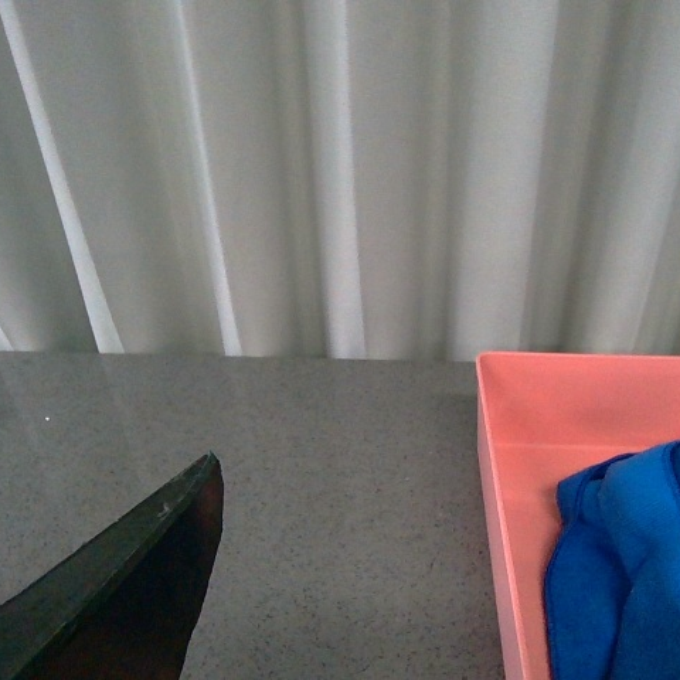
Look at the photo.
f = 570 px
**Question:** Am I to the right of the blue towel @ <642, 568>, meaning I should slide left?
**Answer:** No.

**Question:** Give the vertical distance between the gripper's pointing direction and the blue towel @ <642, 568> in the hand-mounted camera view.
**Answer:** Down by 255 mm.

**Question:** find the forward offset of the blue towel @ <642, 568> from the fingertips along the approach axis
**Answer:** 182 mm.

